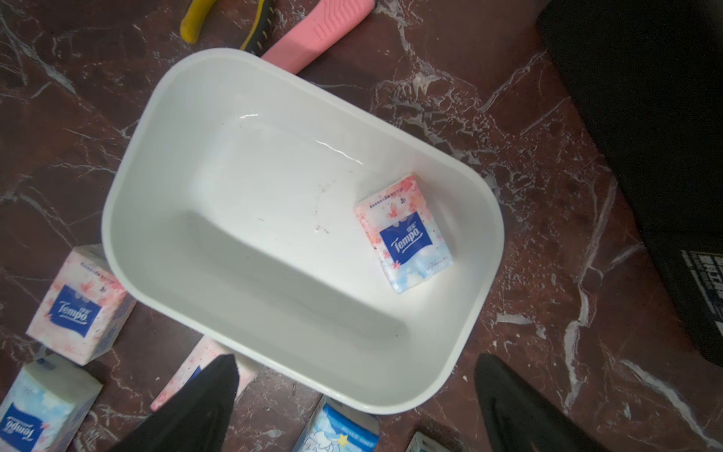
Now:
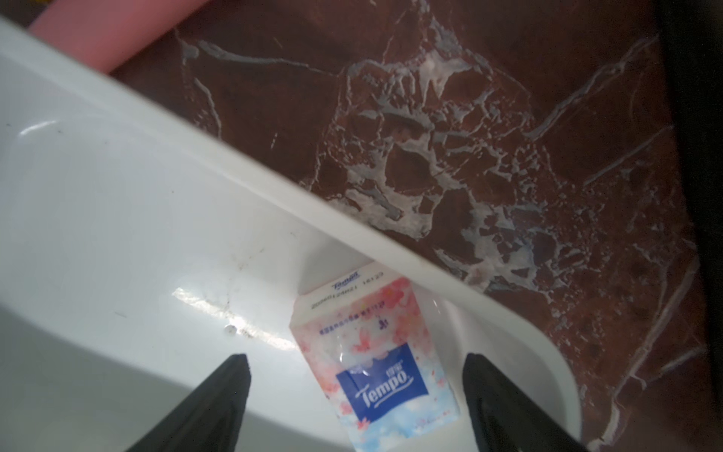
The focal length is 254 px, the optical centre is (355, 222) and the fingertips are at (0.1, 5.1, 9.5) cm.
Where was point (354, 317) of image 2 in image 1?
[387, 197]
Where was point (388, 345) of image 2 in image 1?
[406, 212]
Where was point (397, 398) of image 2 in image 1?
[414, 246]
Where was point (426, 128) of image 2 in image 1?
[419, 111]
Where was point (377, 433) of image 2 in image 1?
[405, 272]
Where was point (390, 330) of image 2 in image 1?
[407, 203]
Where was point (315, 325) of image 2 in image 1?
[367, 203]
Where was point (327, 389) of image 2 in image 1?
[374, 242]
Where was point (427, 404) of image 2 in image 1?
[433, 251]
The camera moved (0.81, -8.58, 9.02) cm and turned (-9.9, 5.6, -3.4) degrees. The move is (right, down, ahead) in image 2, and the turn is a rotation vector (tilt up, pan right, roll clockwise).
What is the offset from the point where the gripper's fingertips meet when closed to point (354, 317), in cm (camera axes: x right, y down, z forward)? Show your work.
Same point in image 1: (387, 197)
Lens distortion: small
With the camera's turn undone = (387, 197) rotated by (9.9, -5.6, 3.4) degrees = (365, 153)
Parallax in y = 153 - 317 = -164 px
Pixels from centre = 153 - 222 = -69 px
Depth = (focal length · move down - pixels from centre · move ahead) / parallax = (254 · (-8.58) - (-69) · 9.02) / (-164) = (-2179.32 - (-622.38)) / (-164) = -1556.94 / (-164) = 9.5 cm
Right of the camera ≈ 0.0 cm
Down from the camera ≈ 3.3 cm
Offset = (right, down, depth) - fingertips = (0.0, 3.3, 9.5) - (0.1, 5.1, 9.5) = (-0.1, -1.8, 0.0) cm
Between the fingers? maybe
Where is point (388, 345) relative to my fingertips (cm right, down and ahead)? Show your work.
Same point in image 1: (406, 212)
Lens distortion: small
With the camera's turn undone = (406, 212) rotated by (9.9, -5.6, 3.4) degrees = (383, 170)
Parallax in y = 170 - 345 = -175 px
Pixels from centre = 170 - 222 = -52 px
Depth = (focal length · move down - pixels from centre · move ahead) / parallax = (254 · (-8.58) - (-52) · 9.02) / (-175) = (-2179.32 - (-469.04)) / (-175) = -1710.28 / (-175) = 9.8 cm
Right of the camera ≈ 1.3 cm
Down from the camera ≈ 4.4 cm
Offset = (right, down, depth) - fingertips = (1.3, 4.4, 9.8) - (0.1, 5.1, 9.5) = (1.2, -0.7, 0.3) cm
Between the fingers? maybe
